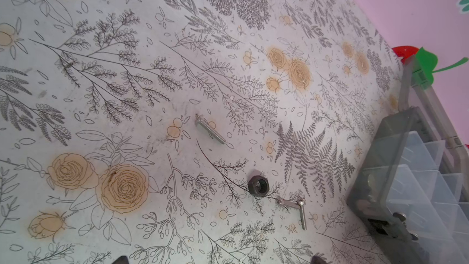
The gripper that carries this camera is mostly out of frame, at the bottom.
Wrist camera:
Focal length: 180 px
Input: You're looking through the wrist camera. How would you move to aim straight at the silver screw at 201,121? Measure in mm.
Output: Left by 21 millimeters, up by 35 millimeters.
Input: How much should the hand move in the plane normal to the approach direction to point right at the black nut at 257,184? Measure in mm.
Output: Right by 41 millimeters, down by 30 millimeters.
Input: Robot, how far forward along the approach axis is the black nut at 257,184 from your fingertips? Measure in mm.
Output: 111 millimeters.
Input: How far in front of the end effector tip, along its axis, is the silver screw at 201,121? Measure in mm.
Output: 124 millimeters.
